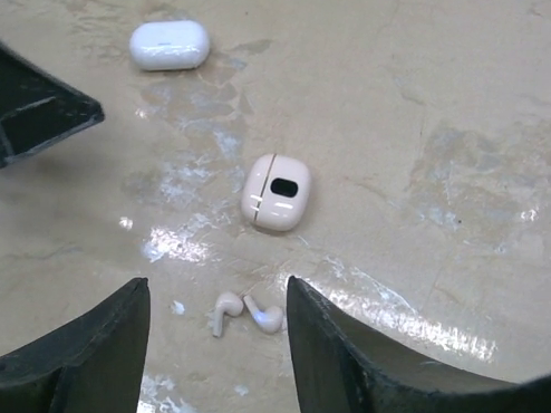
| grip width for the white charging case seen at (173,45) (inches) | 1.5 |
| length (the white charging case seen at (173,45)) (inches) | 2.5 |
